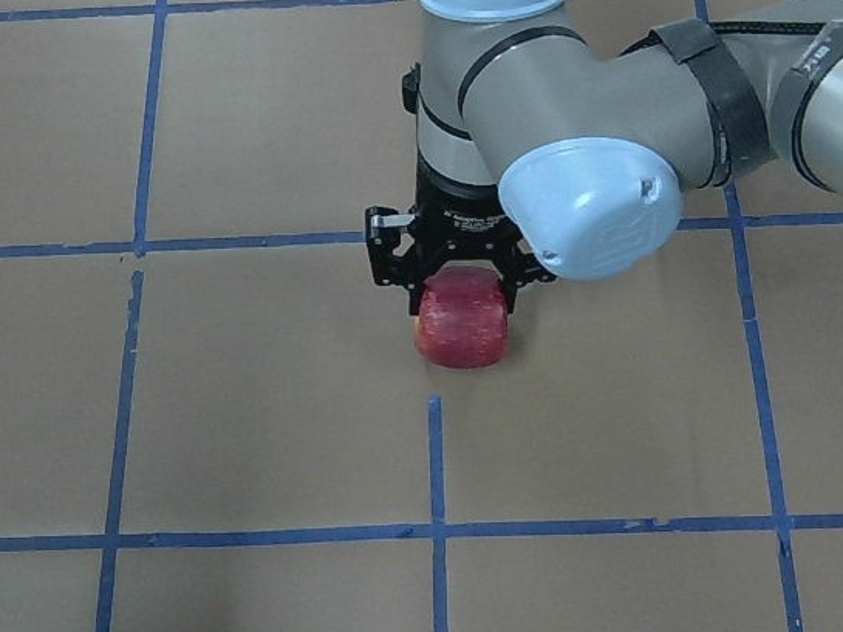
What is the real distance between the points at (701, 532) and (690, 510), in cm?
1.7
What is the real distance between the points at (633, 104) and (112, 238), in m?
0.532
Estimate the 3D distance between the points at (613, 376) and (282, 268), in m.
0.276
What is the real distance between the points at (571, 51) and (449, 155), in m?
0.124
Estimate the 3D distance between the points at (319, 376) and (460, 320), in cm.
13.0
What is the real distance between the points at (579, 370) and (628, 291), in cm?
7.8
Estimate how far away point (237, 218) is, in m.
0.900
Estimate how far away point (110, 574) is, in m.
0.784
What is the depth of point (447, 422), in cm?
81.7
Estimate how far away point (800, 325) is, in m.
0.835
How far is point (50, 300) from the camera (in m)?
0.878
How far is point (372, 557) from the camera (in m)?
0.779
